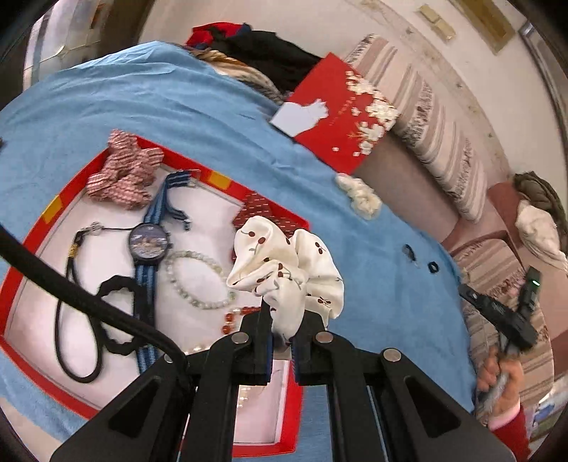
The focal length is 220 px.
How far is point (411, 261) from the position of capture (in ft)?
1.61

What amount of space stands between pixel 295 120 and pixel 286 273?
0.44 m

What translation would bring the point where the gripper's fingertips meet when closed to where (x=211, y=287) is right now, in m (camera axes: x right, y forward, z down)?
(-0.063, 0.054, 0.010)

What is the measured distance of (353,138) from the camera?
17.88 inches

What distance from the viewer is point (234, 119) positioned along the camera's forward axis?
0.37m

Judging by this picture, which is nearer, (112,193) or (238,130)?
(112,193)

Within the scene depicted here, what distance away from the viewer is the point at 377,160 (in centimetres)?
56.3

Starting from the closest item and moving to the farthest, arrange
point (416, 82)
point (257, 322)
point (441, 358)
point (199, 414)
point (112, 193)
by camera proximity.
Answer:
point (199, 414), point (257, 322), point (112, 193), point (441, 358), point (416, 82)

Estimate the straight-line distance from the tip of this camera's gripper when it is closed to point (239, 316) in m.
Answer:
0.07

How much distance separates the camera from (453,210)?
0.62 metres

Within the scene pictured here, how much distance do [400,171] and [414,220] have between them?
197 mm

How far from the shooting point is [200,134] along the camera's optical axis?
0.29 m

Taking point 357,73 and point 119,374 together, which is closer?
point 119,374

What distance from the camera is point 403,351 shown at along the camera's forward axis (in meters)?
0.29

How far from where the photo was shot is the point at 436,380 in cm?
29.9

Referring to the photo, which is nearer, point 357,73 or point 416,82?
point 357,73

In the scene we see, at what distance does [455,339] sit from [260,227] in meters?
0.67

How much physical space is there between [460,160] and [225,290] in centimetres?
79.6

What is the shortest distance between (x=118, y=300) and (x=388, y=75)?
2.287ft

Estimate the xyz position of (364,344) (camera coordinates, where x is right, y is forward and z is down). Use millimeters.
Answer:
(112, 257, 146)

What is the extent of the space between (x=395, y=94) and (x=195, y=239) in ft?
1.92

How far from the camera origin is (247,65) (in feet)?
1.48

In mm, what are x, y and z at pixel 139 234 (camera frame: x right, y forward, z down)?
(-121, 157, -3)

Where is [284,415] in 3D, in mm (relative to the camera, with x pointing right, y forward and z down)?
(2, 144, 155)

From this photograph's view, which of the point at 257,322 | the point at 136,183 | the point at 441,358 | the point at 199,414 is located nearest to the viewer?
the point at 199,414

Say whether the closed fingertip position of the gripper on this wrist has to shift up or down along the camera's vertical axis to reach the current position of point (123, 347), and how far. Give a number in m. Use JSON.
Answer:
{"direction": "down", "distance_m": 0.041}

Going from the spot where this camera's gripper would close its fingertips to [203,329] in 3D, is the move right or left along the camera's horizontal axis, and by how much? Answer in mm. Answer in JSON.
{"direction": "left", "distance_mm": 64}
